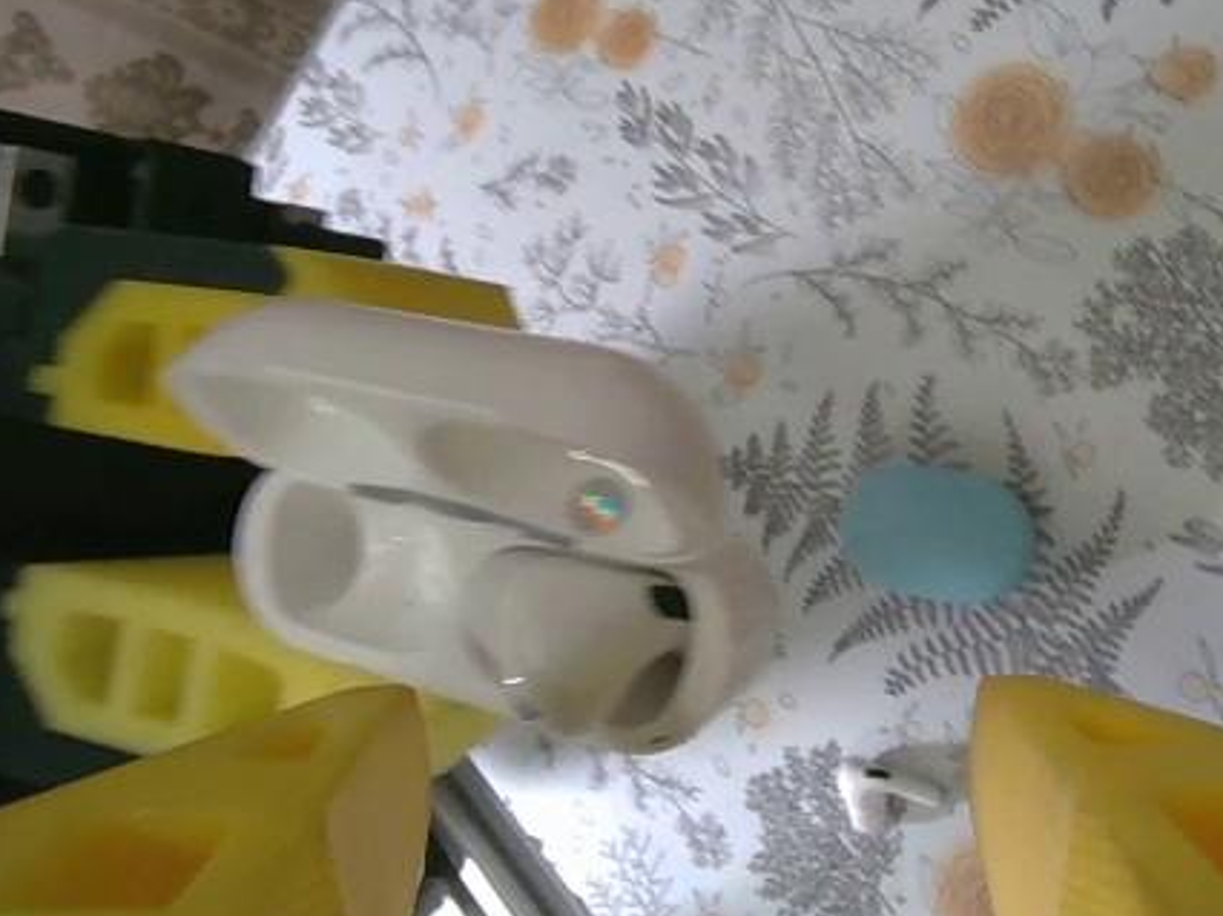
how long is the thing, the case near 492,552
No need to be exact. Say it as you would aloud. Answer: six centimetres
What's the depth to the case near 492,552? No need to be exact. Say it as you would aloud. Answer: eleven centimetres
